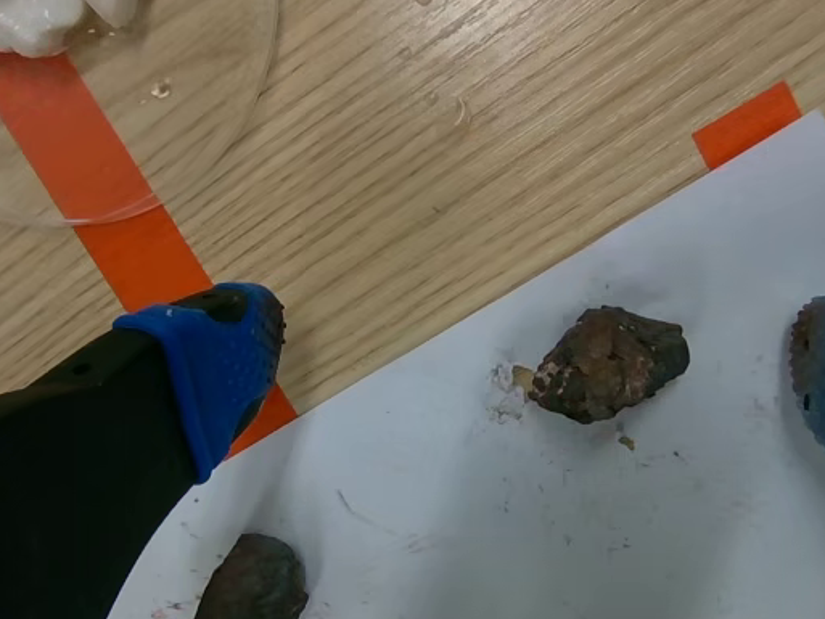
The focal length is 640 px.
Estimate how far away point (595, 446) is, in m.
0.127
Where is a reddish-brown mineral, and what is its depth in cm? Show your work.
Location: (608, 365)
Edges: (544, 409), (661, 321)
Size in the image = √((661 − 544)² + (409 − 321)²) = 146 px
True size ≈ 2.7 cm
Distance from the camera = focal length × true size / size in the image = 640 × 2.7 / 146 = 11.8 cm
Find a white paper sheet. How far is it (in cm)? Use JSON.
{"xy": [718, 555], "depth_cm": 12.8}
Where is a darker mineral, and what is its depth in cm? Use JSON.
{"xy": [246, 603], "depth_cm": 12.2}
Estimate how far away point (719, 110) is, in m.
0.119
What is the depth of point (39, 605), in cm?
6.4
